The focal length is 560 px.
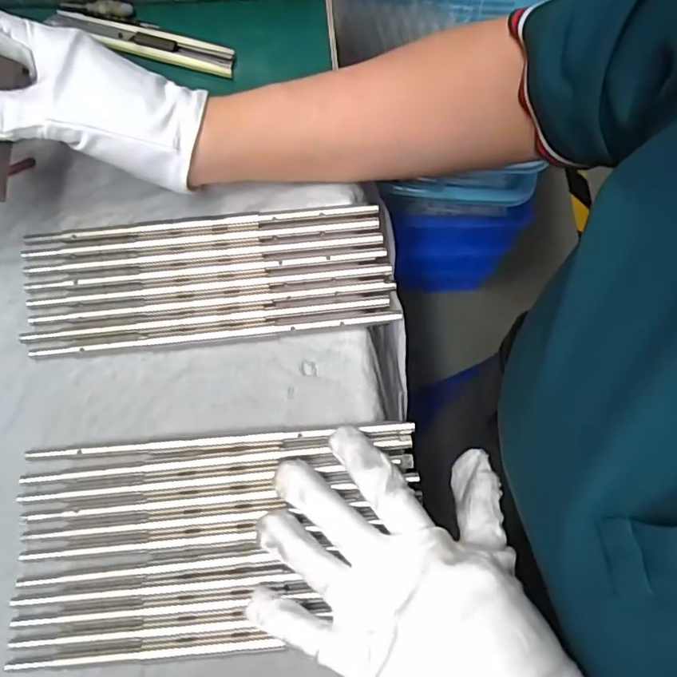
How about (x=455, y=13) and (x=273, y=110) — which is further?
(x=455, y=13)

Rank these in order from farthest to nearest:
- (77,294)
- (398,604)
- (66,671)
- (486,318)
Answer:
1. (486,318)
2. (77,294)
3. (66,671)
4. (398,604)

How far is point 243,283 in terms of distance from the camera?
1.091 feet

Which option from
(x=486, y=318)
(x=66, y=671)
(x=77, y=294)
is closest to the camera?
(x=66, y=671)

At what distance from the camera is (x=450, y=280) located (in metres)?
1.039

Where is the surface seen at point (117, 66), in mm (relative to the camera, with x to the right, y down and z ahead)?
(-110, -135, 280)

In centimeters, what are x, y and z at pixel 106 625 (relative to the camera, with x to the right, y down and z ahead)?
(-12.0, 14.8, 29.1)

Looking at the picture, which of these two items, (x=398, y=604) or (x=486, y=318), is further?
(x=486, y=318)

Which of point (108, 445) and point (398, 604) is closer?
point (398, 604)

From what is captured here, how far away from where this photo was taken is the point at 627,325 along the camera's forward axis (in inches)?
8.27

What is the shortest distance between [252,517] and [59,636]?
11.4 cm

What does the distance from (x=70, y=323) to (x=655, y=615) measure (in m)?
0.318

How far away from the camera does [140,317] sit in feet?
1.077

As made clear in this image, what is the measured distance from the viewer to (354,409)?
320mm

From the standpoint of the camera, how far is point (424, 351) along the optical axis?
1.094 meters

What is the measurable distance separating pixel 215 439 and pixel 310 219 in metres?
0.141

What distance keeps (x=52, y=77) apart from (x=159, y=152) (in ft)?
0.186

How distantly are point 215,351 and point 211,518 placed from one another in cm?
9.2

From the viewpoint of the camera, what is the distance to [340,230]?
34.0cm

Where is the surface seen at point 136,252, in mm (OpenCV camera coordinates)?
(-121, -51, 336)

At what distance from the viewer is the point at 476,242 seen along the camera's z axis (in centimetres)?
85.6

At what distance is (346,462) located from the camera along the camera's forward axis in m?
0.303

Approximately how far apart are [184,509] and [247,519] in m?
0.035
